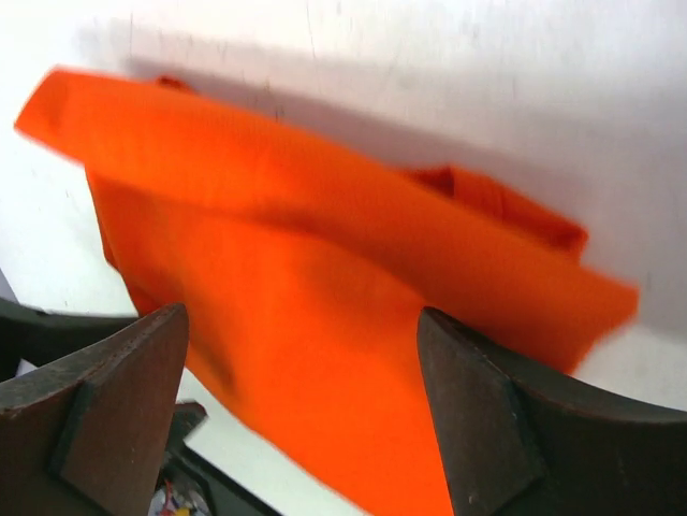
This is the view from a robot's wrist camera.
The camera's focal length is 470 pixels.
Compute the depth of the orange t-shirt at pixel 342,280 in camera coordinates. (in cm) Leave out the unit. 16.7
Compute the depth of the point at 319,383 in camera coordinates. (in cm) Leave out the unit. 19.7
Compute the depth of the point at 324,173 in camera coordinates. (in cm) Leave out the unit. 13.3
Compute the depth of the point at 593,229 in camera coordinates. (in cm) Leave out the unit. 12.9
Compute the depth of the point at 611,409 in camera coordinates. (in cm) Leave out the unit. 7.1
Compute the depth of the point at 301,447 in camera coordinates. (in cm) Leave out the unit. 22.1
